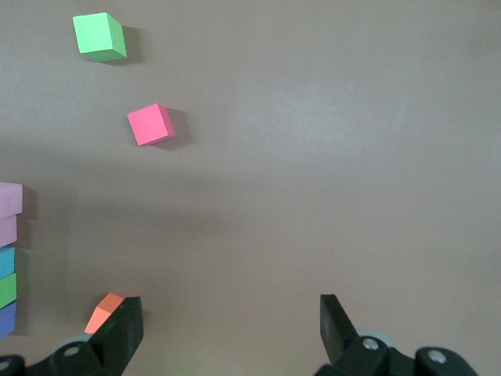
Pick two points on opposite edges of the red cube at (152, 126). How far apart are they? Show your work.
Physical size: about 6.4 cm
Opposite edges: (146, 107), (157, 141)
Size in the image = sqrt((157 - 146)^2 + (141 - 107)^2) = 36 px
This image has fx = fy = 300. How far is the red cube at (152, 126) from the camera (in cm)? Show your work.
Depth = focal length * physical size / size in the image = 300 * 6.4 / 36 = 53.3 cm
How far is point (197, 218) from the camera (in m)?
0.637
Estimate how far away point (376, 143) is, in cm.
61.0
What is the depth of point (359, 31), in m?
0.580
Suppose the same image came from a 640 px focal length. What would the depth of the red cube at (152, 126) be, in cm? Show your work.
Depth = focal length * physical size / size in the image = 640 * 6.4 / 36 = 113.8 cm
